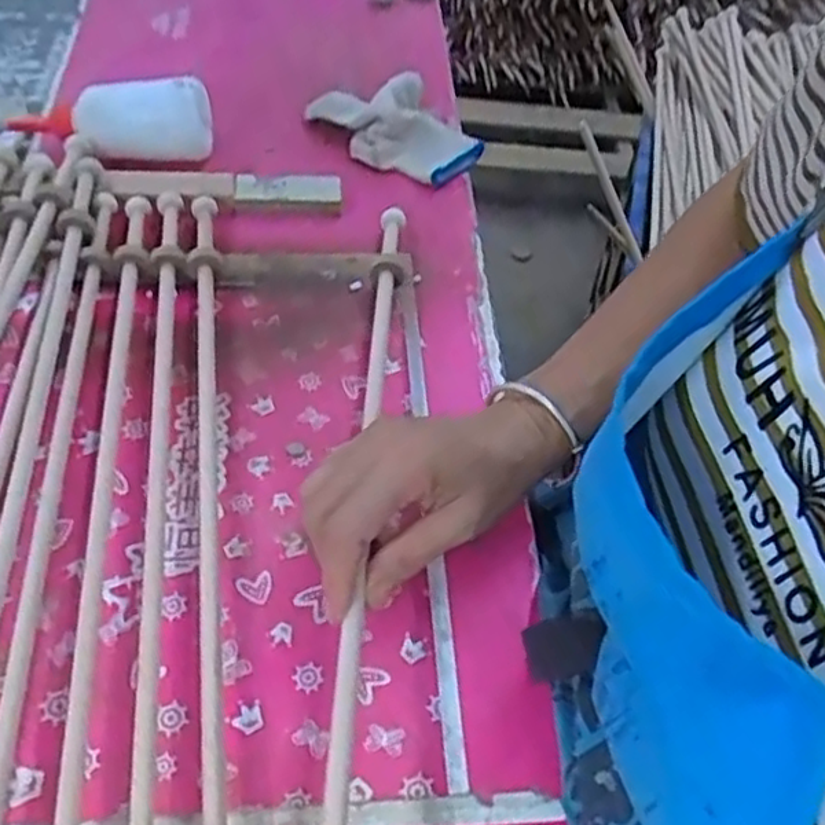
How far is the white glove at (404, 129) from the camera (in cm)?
73.4
